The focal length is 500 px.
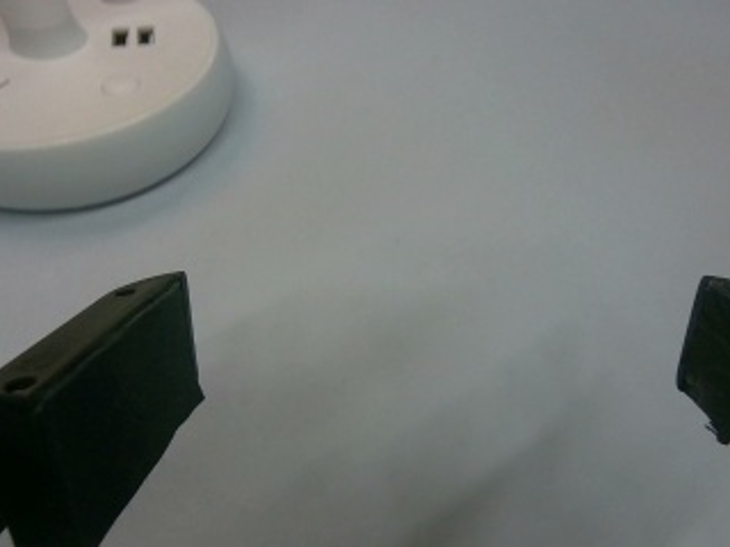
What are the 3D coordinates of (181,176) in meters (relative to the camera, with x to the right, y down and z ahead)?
(-0.068, -0.036, 0.188)

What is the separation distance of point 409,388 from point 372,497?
0.032 metres

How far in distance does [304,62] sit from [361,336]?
0.148m

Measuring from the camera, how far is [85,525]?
0.066m

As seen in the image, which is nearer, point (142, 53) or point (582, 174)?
point (142, 53)

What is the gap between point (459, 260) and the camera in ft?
0.566

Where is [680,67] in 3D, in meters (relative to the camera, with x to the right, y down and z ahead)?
(0.171, -0.112, 0.257)

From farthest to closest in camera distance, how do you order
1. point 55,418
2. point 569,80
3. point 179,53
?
point 569,80 > point 179,53 > point 55,418

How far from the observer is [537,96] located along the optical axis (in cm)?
23.2

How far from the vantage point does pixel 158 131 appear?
0.546ft

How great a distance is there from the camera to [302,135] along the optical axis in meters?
0.205

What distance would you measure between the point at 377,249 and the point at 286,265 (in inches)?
1.25

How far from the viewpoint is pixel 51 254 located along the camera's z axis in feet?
0.542

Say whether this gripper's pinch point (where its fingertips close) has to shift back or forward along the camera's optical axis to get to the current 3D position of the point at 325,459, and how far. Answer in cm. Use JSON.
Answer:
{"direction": "forward", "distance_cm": 1.9}

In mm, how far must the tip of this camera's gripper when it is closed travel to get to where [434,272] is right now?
57

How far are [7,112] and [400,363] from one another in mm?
144

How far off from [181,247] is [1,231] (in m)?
0.059

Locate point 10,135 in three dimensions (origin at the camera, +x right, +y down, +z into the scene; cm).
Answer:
(-10.6, -4.1, 15.3)

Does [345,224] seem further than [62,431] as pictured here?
Yes

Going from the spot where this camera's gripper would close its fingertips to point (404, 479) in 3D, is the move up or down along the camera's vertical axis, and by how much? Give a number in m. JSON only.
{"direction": "down", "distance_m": 0.047}

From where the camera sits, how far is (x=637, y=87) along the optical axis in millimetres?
243

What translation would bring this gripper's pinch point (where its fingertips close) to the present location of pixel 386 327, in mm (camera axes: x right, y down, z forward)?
(-8, 9, 43)

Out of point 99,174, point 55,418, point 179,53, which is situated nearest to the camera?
point 55,418

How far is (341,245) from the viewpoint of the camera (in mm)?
174

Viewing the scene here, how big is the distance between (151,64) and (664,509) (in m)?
0.214

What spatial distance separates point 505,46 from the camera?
25.6 centimetres
